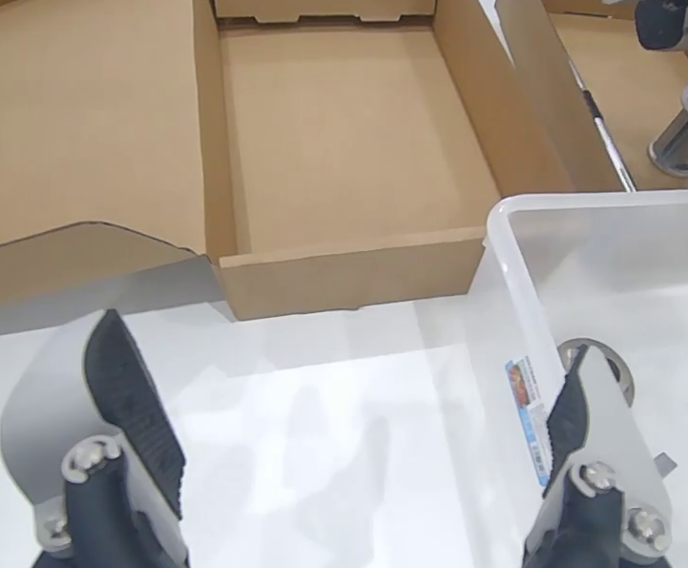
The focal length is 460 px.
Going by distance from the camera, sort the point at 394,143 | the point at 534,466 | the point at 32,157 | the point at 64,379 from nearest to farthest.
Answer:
the point at 64,379 < the point at 534,466 < the point at 32,157 < the point at 394,143

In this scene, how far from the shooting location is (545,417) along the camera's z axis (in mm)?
191

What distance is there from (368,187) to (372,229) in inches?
1.47

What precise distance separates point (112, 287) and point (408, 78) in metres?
0.295

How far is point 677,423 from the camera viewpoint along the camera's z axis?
0.921 ft

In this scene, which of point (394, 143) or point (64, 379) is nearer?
point (64, 379)

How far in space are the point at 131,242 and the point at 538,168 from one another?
0.843ft

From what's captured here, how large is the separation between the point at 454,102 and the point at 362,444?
293mm

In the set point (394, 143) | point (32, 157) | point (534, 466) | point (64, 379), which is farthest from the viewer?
point (394, 143)

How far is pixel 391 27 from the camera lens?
0.440 meters

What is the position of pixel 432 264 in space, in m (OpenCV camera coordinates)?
(0.051, -0.011, 0.266)

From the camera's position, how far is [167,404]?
25.2cm

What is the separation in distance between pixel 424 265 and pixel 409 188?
10.1cm

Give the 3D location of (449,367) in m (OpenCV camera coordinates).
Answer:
(0.065, 0.051, 0.280)

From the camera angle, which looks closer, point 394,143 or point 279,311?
point 279,311

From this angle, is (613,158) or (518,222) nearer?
(518,222)

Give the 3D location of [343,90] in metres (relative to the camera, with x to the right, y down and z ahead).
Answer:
(-0.001, -0.159, 0.391)

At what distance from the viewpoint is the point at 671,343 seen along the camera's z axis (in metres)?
0.310

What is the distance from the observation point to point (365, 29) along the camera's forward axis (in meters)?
0.435

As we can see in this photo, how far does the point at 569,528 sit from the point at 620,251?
0.249 metres

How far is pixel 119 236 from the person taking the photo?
7.53 inches

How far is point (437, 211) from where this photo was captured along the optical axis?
33.9 centimetres

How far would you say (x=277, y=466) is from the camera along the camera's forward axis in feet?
0.791
